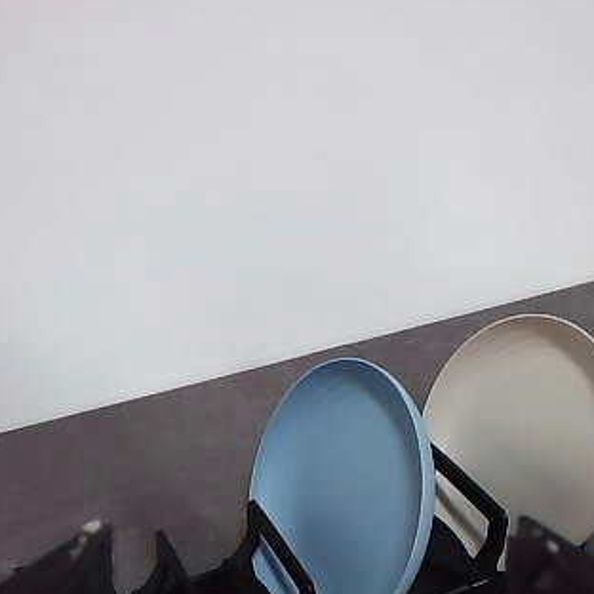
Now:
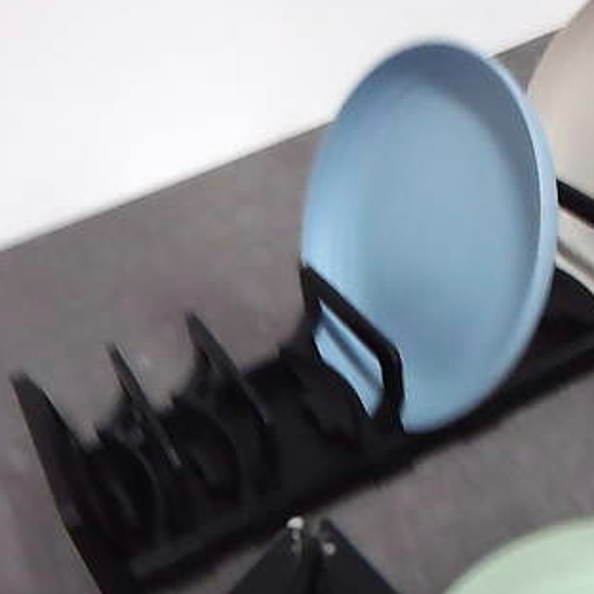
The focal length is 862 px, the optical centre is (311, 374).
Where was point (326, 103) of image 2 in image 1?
[282, 344]
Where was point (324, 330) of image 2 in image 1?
[260, 553]
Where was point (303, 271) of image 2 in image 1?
[249, 503]
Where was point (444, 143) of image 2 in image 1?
[365, 433]
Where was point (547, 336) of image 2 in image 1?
[428, 580]
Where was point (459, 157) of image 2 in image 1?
[374, 446]
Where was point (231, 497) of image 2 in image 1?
out of view
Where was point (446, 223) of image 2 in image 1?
[360, 491]
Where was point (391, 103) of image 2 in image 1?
[331, 394]
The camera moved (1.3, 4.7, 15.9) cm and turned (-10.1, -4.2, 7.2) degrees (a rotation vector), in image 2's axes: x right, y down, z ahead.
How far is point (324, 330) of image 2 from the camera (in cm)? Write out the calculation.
Match in image 1: (260, 553)
Lens distortion: small
With the camera's turn undone = (260, 553) rotated by (10.1, 4.2, -7.2) degrees = (337, 400)
Disparity in y = 400 - 330 = 70 px
Pixels from centre = 400 - 374 = 26 px
Depth = (focal length × move down - pixels from centre × move ahead) / disparity = (862 × 4.7 - 26 × 15.9) / 70 = (4051.4 - 413.4) / 70 = 3638 / 70 = 52.0 cm
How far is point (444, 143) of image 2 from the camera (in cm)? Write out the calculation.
Match in image 1: (365, 433)
Lens distortion: small
With the camera's turn undone = (365, 433) rotated by (10.1, 4.2, -7.2) degrees = (427, 269)
Disparity in y = 269 - 143 = 126 px
Pixels from centre = 269 - 374 = -105 px
Depth = (focal length × move down - pixels from centre × move ahead) / disparity = (862 × 4.7 - (-105) × 15.9) / 126 = (4051.4 - (-1669.5)) / 126 = 5720.9 / 126 = 45.4 cm
